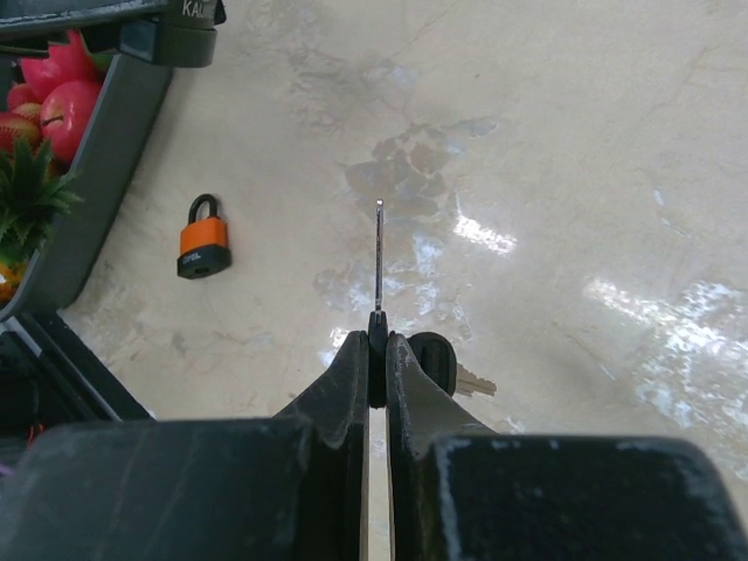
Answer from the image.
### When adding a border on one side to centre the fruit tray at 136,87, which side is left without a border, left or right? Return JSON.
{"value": "right"}

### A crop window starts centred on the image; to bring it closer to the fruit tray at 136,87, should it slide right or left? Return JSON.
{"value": "left"}

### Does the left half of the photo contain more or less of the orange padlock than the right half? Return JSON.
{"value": "more"}

